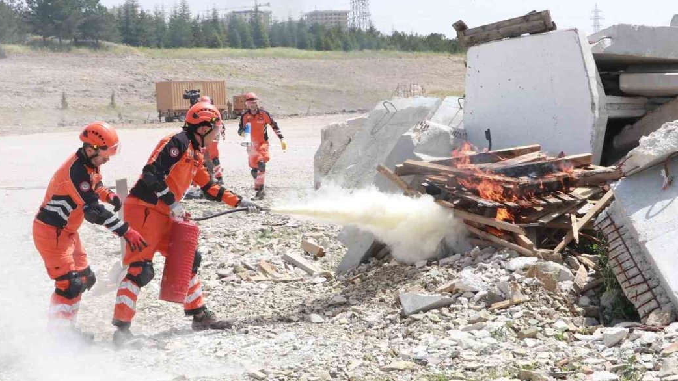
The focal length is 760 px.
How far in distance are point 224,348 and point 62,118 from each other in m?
37.2

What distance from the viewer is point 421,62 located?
66161 millimetres

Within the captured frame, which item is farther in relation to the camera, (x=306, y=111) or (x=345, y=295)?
(x=306, y=111)

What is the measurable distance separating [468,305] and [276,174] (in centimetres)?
1050

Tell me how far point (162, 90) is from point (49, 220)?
35.1 metres

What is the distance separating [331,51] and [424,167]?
201ft

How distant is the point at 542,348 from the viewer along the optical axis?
531cm

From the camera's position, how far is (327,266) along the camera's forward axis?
891cm

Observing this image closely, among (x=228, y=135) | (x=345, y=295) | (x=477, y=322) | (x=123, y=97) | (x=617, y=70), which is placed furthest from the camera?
(x=123, y=97)

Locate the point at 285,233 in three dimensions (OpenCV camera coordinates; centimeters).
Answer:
(-73, 59, 1041)

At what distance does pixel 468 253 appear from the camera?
7374 mm

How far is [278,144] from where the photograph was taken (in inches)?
938

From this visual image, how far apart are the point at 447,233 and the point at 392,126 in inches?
176

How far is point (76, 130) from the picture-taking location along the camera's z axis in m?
33.8

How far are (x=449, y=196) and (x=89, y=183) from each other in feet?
11.5

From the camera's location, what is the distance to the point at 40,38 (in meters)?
58.7

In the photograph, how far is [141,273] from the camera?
632 cm

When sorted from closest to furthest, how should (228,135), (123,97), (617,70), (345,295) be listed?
(345,295) < (617,70) < (228,135) < (123,97)

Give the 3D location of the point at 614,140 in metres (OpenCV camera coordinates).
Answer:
(3.46, -0.63, 9.49)

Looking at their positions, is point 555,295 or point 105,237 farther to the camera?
point 105,237

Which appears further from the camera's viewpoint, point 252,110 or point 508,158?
point 252,110

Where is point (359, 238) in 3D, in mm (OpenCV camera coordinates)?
(224, 521, 8313)

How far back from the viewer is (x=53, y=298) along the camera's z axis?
6.18 m
